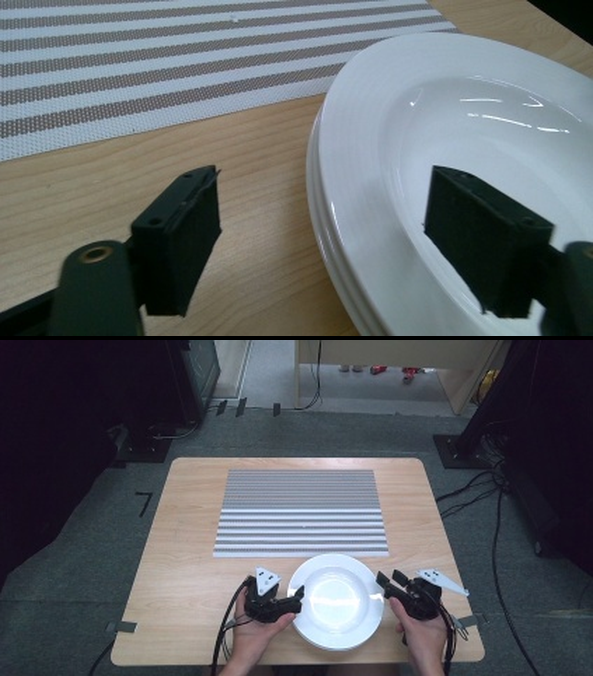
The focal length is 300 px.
How far is the point at (418, 136) from me, looking through this camera?
1) 9 cm
2) 5 cm
3) 2 cm
4) 17 cm
=> 4
Tell me: the point at (301, 47) or the point at (92, 254), which is nearer the camera?
1) the point at (92, 254)
2) the point at (301, 47)
=> 1
Could you estimate how far the point at (468, 107) is from the camera?
1) 18 cm
2) 9 cm
=> 1
Estimate depth: the point at (154, 254).
1) 3 cm
2) 6 cm
3) 2 cm
=> 2
The point at (196, 139) or the point at (231, 300): which one is farther away from the camera?
1) the point at (196, 139)
2) the point at (231, 300)
=> 1
Work out how far the point at (154, 254) is from the point at (468, 107).
1) 5 cm
2) 8 cm
3) 12 cm
4) 19 cm
=> 4
